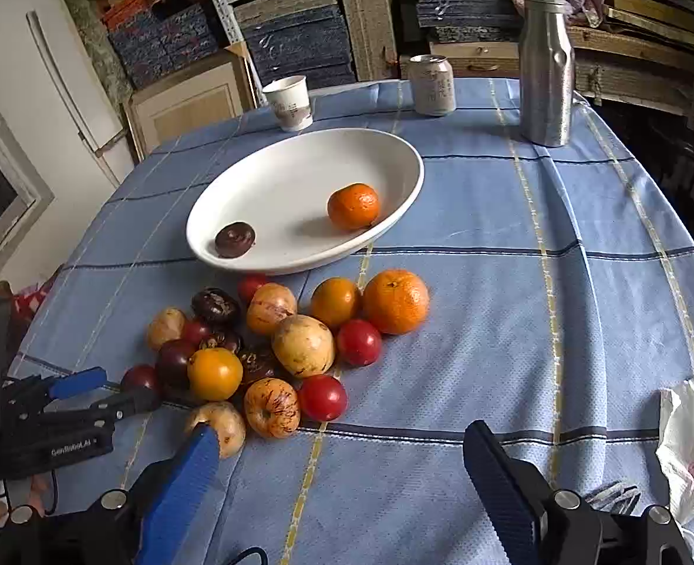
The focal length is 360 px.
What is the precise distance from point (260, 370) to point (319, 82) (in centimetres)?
137.8

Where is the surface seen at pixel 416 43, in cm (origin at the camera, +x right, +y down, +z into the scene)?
(27.6, -97.4, 121.6)

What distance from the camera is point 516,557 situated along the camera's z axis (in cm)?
6.0

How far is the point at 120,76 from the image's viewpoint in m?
1.286

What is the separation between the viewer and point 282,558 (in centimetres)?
17.0

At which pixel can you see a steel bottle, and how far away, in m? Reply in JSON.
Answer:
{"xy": [546, 70], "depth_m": 0.330}

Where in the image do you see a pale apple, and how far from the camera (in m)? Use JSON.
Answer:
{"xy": [230, 425], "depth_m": 0.214}

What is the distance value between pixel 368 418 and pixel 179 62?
169.2 centimetres

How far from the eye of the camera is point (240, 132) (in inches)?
24.70

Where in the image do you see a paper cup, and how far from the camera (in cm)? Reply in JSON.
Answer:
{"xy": [289, 102], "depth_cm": 52.2}

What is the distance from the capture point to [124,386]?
24.6 cm

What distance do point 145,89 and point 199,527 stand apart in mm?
1716

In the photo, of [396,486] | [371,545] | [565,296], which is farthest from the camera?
[565,296]

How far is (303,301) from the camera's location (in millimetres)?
304

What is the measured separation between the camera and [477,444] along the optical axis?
0.313 feet

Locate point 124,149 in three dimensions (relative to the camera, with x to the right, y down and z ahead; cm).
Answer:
(-104.5, -67.0, 141.4)

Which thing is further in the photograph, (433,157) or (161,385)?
(433,157)

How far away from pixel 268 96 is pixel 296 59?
931 mm

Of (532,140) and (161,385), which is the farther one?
(532,140)

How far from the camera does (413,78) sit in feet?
1.521
